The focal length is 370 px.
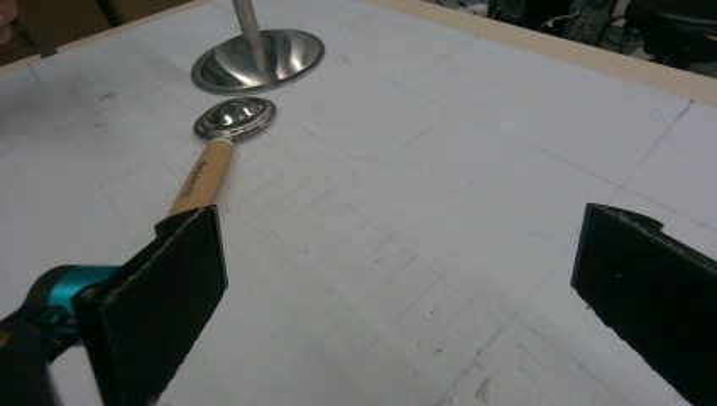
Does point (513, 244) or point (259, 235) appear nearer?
point (513, 244)

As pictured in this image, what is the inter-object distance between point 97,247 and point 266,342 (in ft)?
0.469

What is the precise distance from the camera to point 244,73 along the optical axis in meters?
0.375

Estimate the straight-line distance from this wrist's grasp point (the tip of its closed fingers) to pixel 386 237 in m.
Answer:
0.112

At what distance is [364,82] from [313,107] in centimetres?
5.9

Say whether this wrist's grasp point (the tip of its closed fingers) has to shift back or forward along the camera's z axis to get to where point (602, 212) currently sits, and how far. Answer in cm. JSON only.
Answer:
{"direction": "back", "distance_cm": 3.6}

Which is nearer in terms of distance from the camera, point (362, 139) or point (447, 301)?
point (447, 301)

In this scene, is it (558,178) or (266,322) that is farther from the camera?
(558,178)

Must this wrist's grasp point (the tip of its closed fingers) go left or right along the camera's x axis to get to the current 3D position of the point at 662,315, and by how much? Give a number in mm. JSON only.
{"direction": "right", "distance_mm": 48}

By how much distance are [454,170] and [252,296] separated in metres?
0.156

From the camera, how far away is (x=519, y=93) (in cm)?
31.4

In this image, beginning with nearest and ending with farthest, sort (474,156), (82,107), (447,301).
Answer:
(447,301)
(474,156)
(82,107)

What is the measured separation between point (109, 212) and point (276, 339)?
170mm

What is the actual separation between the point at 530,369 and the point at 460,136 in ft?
0.566

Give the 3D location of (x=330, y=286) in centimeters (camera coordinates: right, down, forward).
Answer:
(-1.5, 4.7, 20.4)

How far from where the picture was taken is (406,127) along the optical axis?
296 mm

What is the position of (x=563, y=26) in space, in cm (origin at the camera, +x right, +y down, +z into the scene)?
(82.0, -70.2, 145.4)

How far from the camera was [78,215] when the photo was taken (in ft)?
0.864

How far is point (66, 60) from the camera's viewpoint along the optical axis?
1.512 feet

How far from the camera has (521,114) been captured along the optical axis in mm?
294

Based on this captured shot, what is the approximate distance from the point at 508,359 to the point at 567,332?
0.033 m

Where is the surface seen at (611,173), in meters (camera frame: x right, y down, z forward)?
(0.167, -0.019, 0.241)

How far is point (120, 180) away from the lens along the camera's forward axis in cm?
28.7

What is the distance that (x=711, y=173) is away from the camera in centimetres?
23.3

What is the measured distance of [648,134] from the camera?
26.4 centimetres

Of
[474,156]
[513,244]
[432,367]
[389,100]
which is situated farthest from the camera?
[389,100]

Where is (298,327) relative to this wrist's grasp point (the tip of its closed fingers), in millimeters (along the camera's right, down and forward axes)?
(-40, 58, 77)
